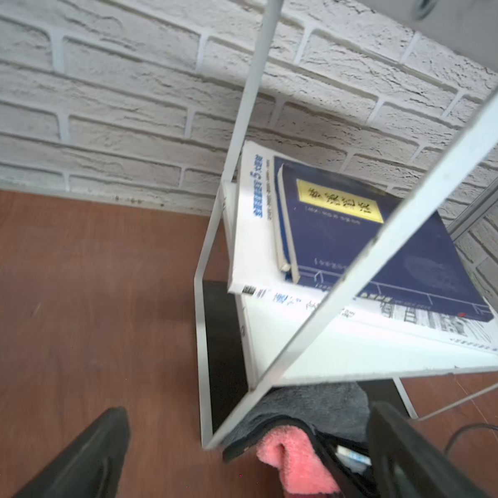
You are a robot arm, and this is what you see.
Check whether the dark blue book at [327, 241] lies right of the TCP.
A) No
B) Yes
B
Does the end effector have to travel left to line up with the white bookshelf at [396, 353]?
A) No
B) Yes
A
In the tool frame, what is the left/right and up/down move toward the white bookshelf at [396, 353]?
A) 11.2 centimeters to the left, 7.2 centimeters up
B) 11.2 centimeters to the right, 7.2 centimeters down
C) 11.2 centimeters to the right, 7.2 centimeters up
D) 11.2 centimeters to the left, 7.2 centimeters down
B
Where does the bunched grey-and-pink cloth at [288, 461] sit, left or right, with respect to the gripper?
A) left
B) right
B
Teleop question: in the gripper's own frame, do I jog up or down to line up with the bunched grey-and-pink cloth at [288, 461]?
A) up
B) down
B
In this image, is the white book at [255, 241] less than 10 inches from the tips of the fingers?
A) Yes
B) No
A
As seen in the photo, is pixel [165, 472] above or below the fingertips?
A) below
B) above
A
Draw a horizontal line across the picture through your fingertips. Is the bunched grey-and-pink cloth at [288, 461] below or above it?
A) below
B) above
A
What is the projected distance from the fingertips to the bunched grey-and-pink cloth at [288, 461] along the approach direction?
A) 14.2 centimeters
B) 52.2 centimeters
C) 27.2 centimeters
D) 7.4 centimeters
D
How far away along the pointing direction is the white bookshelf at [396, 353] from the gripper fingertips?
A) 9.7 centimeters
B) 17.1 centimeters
A
